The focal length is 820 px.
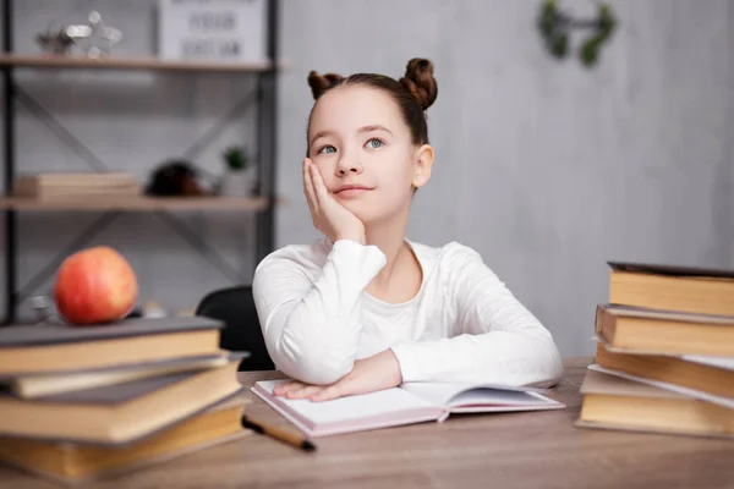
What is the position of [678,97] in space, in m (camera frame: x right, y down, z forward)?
(1.38, -0.65, 3.61)

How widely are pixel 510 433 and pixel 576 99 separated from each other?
2.84m

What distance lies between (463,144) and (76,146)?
155 centimetres

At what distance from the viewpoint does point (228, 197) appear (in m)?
3.01

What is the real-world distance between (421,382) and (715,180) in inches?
120

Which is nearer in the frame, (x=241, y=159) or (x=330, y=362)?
(x=330, y=362)

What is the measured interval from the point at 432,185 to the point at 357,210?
2204 mm

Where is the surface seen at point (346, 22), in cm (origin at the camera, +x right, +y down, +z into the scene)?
(-8, -90, 332)

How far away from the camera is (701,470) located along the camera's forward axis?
0.80 meters

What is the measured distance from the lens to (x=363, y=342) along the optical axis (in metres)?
1.37

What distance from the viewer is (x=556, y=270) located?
355cm

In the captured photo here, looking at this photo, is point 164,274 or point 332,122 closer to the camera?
point 332,122

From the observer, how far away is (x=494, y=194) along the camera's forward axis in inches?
137

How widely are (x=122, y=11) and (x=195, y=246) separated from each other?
37.2 inches

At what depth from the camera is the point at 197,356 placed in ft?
2.61

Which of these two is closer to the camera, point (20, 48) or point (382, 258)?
point (382, 258)

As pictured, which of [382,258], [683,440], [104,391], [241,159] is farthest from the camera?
[241,159]

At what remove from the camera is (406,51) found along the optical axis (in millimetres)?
3387

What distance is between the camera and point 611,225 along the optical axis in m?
3.59

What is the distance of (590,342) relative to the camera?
3.57 meters

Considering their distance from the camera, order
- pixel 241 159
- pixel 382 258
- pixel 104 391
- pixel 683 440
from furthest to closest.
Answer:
pixel 241 159 > pixel 382 258 > pixel 683 440 > pixel 104 391

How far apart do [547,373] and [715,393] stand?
28 cm

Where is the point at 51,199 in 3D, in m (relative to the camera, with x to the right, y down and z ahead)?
(-1.07, -0.15, 2.78)
